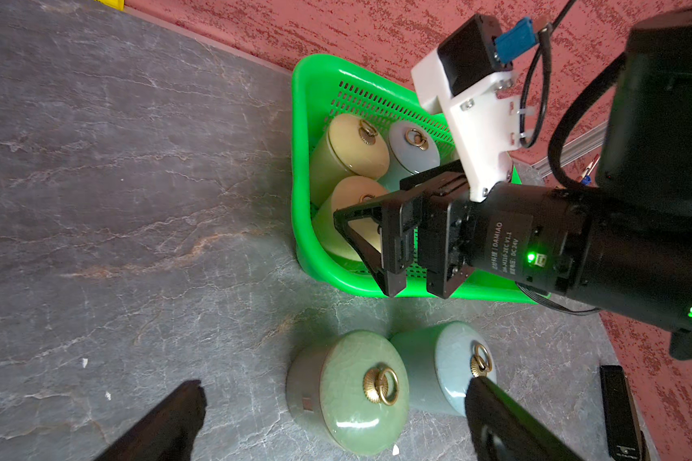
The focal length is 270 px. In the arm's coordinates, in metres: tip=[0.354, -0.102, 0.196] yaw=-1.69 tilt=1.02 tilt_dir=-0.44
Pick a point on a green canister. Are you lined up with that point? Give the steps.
Green canister: at (347, 379)
Where the gripper would land if it went straight down: (238, 388)
Gap right in the picture ≈ 0.060 m
Gap up in the picture ≈ 0.006 m
Picture right, in the arm's axes = (cos(yaw), sin(yaw)) = (cos(-1.69), sin(-1.69)) = (-0.119, -0.993)
Picture up, in the arm's axes = (-sin(yaw), cos(yaw)) = (0.993, -0.119)
Move = gap right * picture right + gap up * picture up = 0.060 * (-0.119, -0.993) + 0.006 * (0.993, -0.119) = (-0.001, -0.060) m
Goal = tip + move = (0.354, -0.102) + (-0.001, -0.060) = (0.353, -0.162) m
Length of the move = sqrt((-0.001)^2 + (-0.060)^2) = 0.060 m
Lined up (within 0.02 m)? 0.060 >= 0.02, so no
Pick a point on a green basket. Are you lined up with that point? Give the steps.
Green basket: at (334, 88)
Where the gripper would land if it went straight down: (238, 388)
Gap right in the picture ≈ 0.054 m
Gap up in the picture ≈ 0.309 m
Picture right, in the arm's axes = (cos(yaw), sin(yaw)) = (cos(-1.69), sin(-1.69)) = (-0.119, -0.993)
Picture up, in the arm's axes = (-sin(yaw), cos(yaw)) = (0.993, -0.119)
Move = gap right * picture right + gap up * picture up = 0.054 * (-0.119, -0.993) + 0.309 * (0.993, -0.119) = (0.300, -0.090) m
Goal = tip + move = (0.354, -0.102) + (0.300, -0.090) = (0.654, -0.192) m
Length of the move = sqrt(0.300^2 + (-0.090)^2) = 0.313 m
Lined up (within 0.02 m)? 0.313 >= 0.02, so no
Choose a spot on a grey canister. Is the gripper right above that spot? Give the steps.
Grey canister: at (437, 351)
Where the gripper would land if it went straight down: (238, 388)
Gap right in the picture ≈ 0.159 m
Gap up in the picture ≈ 0.028 m
Picture right, in the arm's axes = (cos(yaw), sin(yaw)) = (cos(-1.69), sin(-1.69)) = (-0.119, -0.993)
Picture up, in the arm's axes = (-sin(yaw), cos(yaw)) = (0.993, -0.119)
Move = gap right * picture right + gap up * picture up = 0.159 * (-0.119, -0.993) + 0.028 * (0.993, -0.119) = (0.009, -0.161) m
Goal = tip + move = (0.354, -0.102) + (0.009, -0.161) = (0.363, -0.263) m
Length of the move = sqrt(0.009^2 + (-0.161)^2) = 0.161 m
Lined up (within 0.02 m)? 0.161 >= 0.02, so no
